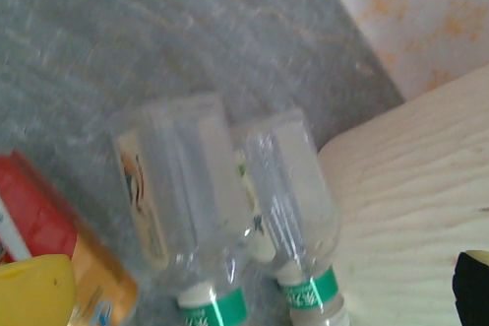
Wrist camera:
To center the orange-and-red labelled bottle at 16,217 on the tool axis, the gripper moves 9.6 cm left and 2.4 cm down.
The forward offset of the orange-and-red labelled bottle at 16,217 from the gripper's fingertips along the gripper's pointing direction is 4.9 cm.
